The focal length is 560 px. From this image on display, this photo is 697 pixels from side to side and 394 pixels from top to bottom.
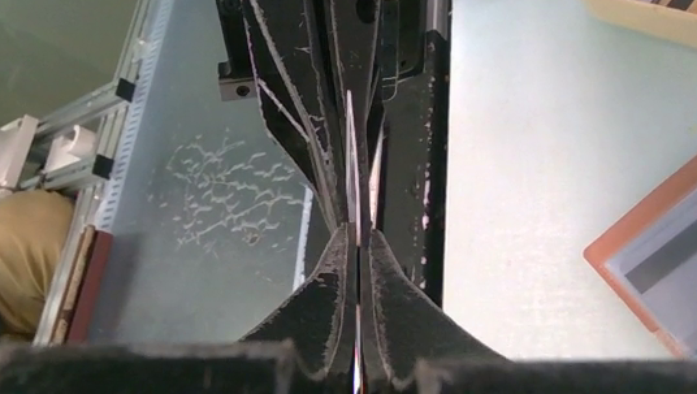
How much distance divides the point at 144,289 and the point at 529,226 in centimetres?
43.1

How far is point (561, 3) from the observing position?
0.413 m

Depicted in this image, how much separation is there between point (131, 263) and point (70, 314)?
0.288 ft

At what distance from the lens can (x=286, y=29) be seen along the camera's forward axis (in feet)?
0.608

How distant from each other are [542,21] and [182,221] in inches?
16.50

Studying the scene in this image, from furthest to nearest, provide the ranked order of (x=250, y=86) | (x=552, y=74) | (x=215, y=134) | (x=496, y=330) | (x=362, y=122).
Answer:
(x=215, y=134) > (x=552, y=74) > (x=496, y=330) > (x=250, y=86) > (x=362, y=122)

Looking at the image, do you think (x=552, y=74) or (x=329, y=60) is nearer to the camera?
(x=329, y=60)

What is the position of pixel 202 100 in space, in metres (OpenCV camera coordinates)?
(-0.179, -0.118, 0.687)

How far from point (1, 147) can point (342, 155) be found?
93.4 centimetres

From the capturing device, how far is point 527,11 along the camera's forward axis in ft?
1.412

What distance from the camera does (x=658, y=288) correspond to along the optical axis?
0.974ft

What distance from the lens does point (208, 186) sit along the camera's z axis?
61.1cm

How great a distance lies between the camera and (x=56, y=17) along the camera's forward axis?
57.86 inches

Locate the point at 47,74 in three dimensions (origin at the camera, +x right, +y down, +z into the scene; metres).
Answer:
(-0.908, -0.370, 1.695)

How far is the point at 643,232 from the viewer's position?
1.004ft

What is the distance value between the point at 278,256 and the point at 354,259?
391 mm

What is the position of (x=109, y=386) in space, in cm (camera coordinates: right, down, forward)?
(-1.4, 1.1, 3.2)

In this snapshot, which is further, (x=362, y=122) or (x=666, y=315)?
(x=666, y=315)

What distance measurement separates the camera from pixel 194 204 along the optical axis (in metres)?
0.617

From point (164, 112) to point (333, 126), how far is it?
0.602m

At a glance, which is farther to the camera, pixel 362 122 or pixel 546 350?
pixel 546 350

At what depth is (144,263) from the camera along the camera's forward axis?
25.12 inches

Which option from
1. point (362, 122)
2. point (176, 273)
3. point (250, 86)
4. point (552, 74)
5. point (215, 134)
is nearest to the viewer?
point (362, 122)
